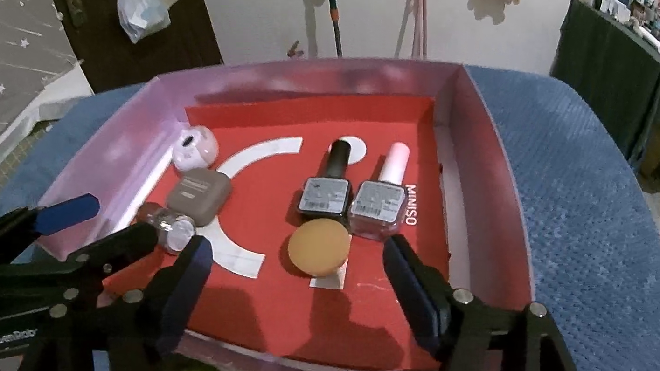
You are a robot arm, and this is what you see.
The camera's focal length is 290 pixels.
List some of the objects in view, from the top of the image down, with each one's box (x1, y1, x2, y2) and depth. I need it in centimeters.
black nail polish bottle: [298, 140, 352, 221]; 18.9 cm
pink nail polish bottle: [348, 142, 410, 241]; 16.9 cm
round tan sponge: [288, 219, 351, 277]; 16.4 cm

